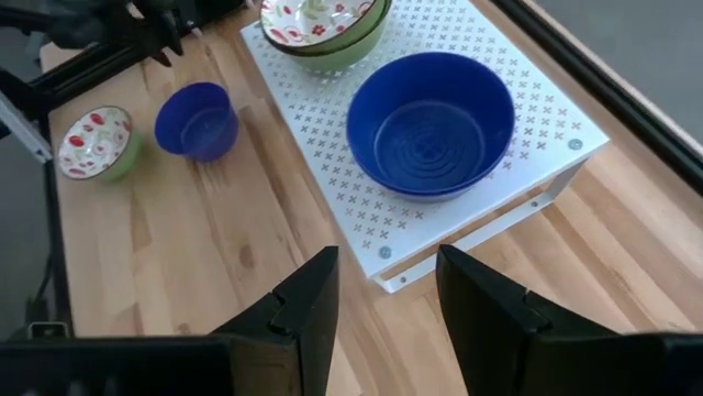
Distance of the blue bowl at (431, 117) from the gripper fingertips, in millimeters? A rough figure will do. Reply in plain English. -> My estimate: 214 millimeters.
